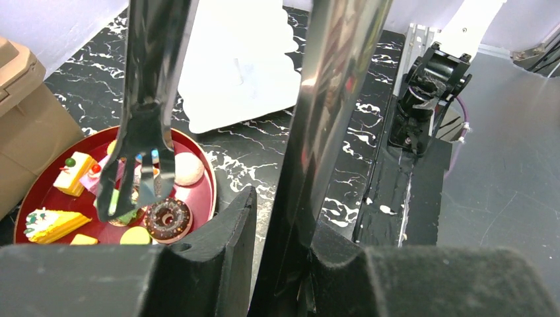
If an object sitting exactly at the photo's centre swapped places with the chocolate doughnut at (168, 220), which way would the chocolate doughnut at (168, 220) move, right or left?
right
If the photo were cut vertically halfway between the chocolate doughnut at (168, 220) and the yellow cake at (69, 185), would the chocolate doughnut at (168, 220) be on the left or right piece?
right
